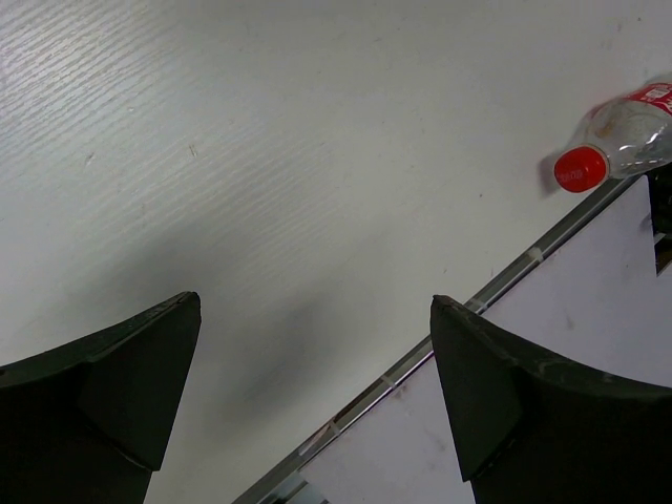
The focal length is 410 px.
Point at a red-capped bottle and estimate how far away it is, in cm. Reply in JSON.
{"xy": [622, 138], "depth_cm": 28.6}
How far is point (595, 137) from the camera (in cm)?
30.1
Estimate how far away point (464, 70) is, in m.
0.267
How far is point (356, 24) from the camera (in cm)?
23.3
